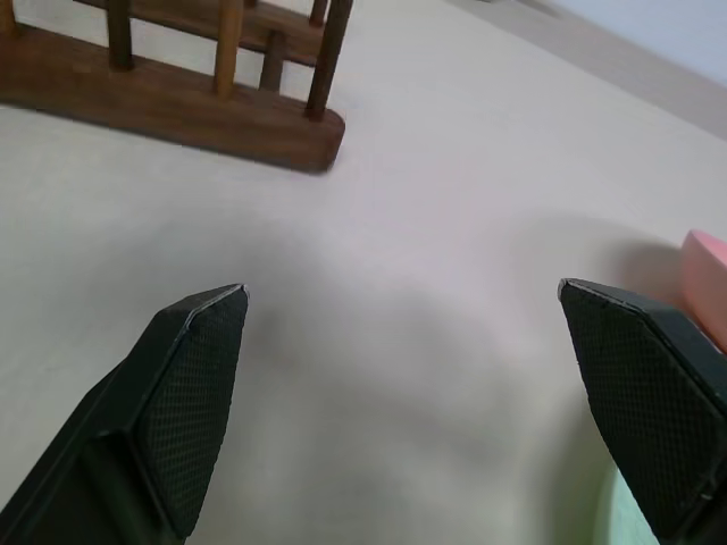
Query: How far does the surface at <255, 114> lie from the point of view of this shot? Reply in plain English.
Result: Looks like 19.1 cm.
Query: What's the depth of the surface at <704, 384> in this frame? Reply in plain English.
Result: About 6.0 cm from the camera.
Query: Is the surface at <351, 201> out past 30 cm from the camera? Reply YES or NO.
Result: NO
Query: Find the real distance, not the image one, between the surface at <155, 460> and the surface at <255, 114>. Reply in plain English.
Result: ~16.1 cm
Query: The surface at <57, 391> is it farther from camera than the surface at <385, 281>? Reply YES or NO.
Result: NO
Query: Tell me the distance between the camera and the surface at <86, 397>. Reply in plain English.
Result: The surface at <86, 397> sits about 6.2 cm away.
Query: What's the depth to the surface at <155, 460>? Reply in plain English.
Result: I'd estimate 6.1 cm.
Query: How far apart, point to point, are the surface at <704, 384> and the surface at <351, 201>? Reply in plain English.
Result: approx 15.2 cm
